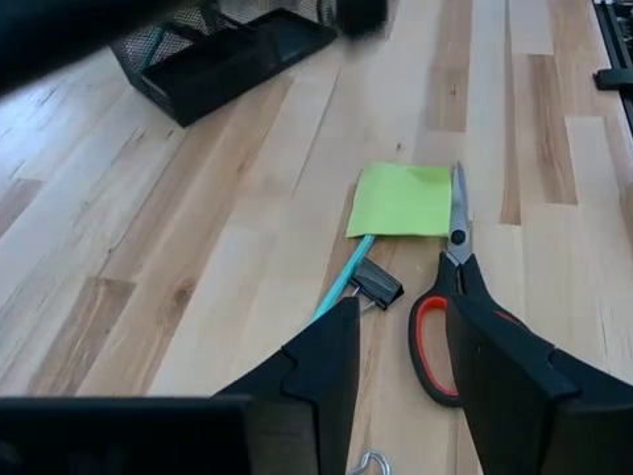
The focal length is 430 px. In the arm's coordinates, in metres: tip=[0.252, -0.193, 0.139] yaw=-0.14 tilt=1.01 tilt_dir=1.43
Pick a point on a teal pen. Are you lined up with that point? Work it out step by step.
Teal pen: at (343, 285)
Spot straight below the gripper: (385, 451)
Gap right in the image ≈ -0.027 m
Gap up in the image ≈ 0.104 m
Image right, in the arm's axes = (cos(yaw), sin(yaw)) = (cos(-0.14), sin(-0.14)) = (0.990, -0.140)
Image up, in the arm's axes = (-sin(yaw), cos(yaw)) = (0.140, 0.990)
Move = gap right × image right + gap up × image up = -0.027 × (0.990, -0.140) + 0.104 × (0.140, 0.990) = (-0.012, 0.107) m
New position = tip + move = (0.252, -0.193) + (-0.012, 0.107) = (0.240, -0.086) m
Distance to move = √((-0.012)² + 0.107²) = 0.108 m
Lined up (within 0.02 m)? 0.108 ≥ 0.02, so no
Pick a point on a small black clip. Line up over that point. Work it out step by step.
Small black clip: at (377, 285)
Spot straight below the gripper: (385, 451)
Gap right in the image ≈ -0.004 m
Gap up in the image ≈ 0.099 m
Image right, in the arm's axes = (cos(yaw), sin(yaw)) = (cos(-0.14), sin(-0.14)) = (0.990, -0.140)
Image up, in the arm's axes = (-sin(yaw), cos(yaw)) = (0.140, 0.990)
Move = gap right × image right + gap up × image up = -0.004 × (0.990, -0.140) + 0.099 × (0.140, 0.990) = (0.010, 0.099) m
New position = tip + move = (0.252, -0.193) + (0.010, 0.099) = (0.262, -0.094) m
Distance to move = √(0.010² + 0.099²) = 0.100 m
Lined up already (within 0.02 m)? 0.100 ≥ 0.02, so no
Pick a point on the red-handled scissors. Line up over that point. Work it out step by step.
Red-handled scissors: at (445, 280)
Spot straight below the gripper: (385, 451)
Gap right in the image ≈ 0.041 m
Gap up in the image ≈ 0.104 m
Image right, in the arm's axes = (cos(yaw), sin(yaw)) = (cos(-0.14), sin(-0.14)) = (0.990, -0.140)
Image up, in the arm's axes = (-sin(yaw), cos(yaw)) = (0.140, 0.990)
Move = gap right × image right + gap up × image up = 0.041 × (0.990, -0.140) + 0.104 × (0.140, 0.990) = (0.055, 0.097) m
New position = tip + move = (0.252, -0.193) + (0.055, 0.097) = (0.307, -0.096) m
Distance to move = √(0.055² + 0.097²) = 0.112 m
Lined up already (within 0.02 m)? 0.112 ≥ 0.02, so no
